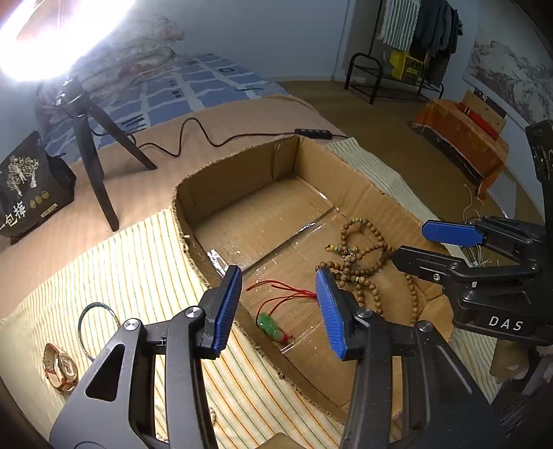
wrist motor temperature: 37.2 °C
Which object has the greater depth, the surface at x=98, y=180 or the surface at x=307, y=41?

The surface at x=307, y=41.

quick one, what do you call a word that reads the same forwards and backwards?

It's called a palindrome.

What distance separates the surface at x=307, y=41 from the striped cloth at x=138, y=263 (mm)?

1895 mm.

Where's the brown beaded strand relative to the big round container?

The brown beaded strand is inside the round container.

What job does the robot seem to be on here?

It looks like it's sorting small jewellery-like items such as bracelets and beads into or out of a round divided container.

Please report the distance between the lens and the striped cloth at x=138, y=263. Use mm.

196 mm.

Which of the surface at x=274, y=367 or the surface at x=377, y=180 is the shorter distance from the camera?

The surface at x=274, y=367.

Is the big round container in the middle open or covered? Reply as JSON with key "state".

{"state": "open"}

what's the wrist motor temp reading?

37.2 °C

